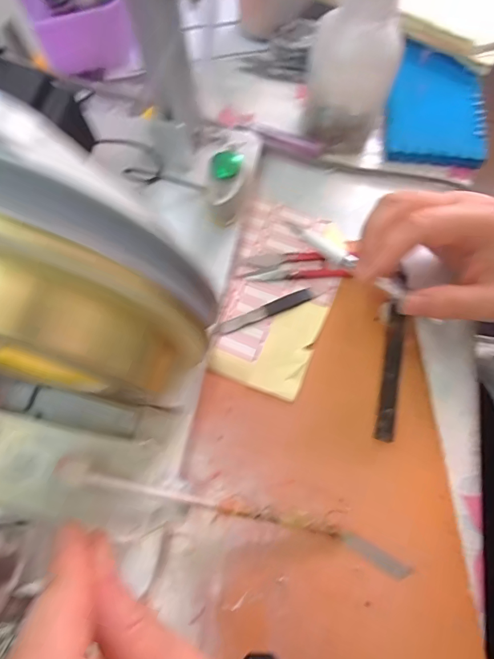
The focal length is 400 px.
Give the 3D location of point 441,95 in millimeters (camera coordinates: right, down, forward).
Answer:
(173, -209, 354)

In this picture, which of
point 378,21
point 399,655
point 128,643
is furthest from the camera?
point 378,21

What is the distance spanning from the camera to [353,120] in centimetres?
31.8

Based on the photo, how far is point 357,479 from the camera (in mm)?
255

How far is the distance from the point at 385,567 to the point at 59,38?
0.482 m

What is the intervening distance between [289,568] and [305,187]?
286mm

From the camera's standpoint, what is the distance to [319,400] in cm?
27.2

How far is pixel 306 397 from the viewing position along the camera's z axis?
273mm

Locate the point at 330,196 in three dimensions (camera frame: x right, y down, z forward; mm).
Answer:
(71, -112, 337)

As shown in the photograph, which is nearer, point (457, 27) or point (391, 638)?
point (391, 638)

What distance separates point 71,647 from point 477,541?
23.7 cm

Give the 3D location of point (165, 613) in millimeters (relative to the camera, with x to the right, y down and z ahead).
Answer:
(-47, 164, 230)

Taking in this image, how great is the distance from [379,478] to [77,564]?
0.192 metres

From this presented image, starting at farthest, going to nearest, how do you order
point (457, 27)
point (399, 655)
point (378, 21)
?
point (457, 27) → point (378, 21) → point (399, 655)

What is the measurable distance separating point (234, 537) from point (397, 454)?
0.382ft

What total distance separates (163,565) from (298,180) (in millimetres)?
307

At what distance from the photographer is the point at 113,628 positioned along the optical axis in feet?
0.393

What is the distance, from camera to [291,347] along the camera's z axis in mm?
287

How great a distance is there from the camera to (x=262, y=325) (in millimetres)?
292

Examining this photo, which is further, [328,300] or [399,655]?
[328,300]

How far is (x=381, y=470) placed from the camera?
25.7 cm

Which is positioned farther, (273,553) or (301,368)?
(301,368)

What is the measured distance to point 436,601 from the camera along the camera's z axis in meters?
0.229
